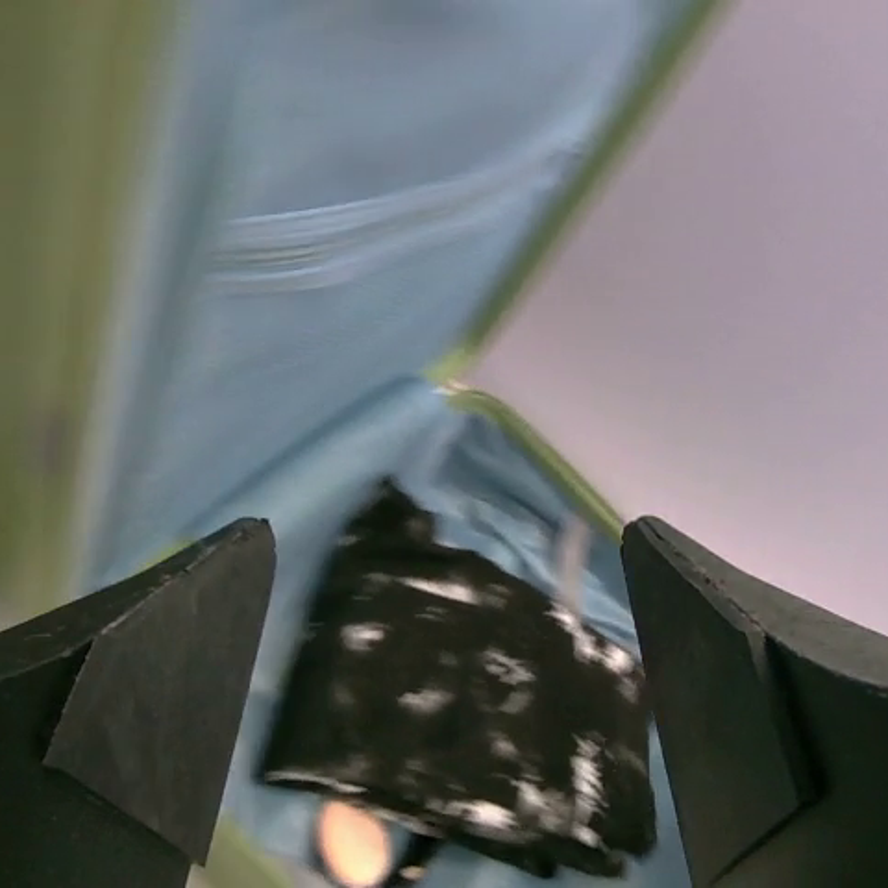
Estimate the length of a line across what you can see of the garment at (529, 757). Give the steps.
True size ~ 30.1 cm
Edge pixels: (305, 627), (654, 830)
Apparent size = sqrt((654 - 305)**2 + (830 - 627)**2) = 404 px
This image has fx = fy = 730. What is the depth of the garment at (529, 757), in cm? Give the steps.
Distance = focal length * true size / apparent size = 730 * 30.1 / 404 = 54.4 cm
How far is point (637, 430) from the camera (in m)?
0.80
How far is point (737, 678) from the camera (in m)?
0.10
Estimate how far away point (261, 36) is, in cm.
18.7
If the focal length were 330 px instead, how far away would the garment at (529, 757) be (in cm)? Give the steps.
Distance = focal length * true size / apparent size = 330 * 30.1 / 404 = 24.6 cm
